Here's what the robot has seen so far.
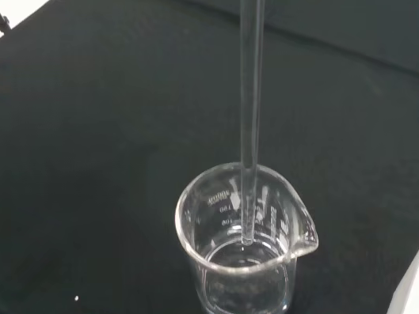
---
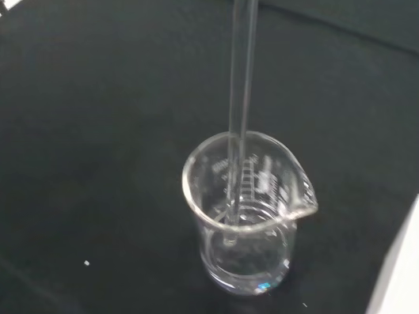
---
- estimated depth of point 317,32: 483 mm
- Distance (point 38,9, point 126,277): 338 mm
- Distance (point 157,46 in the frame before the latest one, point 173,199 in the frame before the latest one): 190 mm
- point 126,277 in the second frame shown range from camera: 350 mm
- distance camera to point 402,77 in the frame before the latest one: 439 mm
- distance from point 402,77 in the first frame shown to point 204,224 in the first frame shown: 255 mm
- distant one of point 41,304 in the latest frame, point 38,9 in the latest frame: Point 38,9 in the latest frame
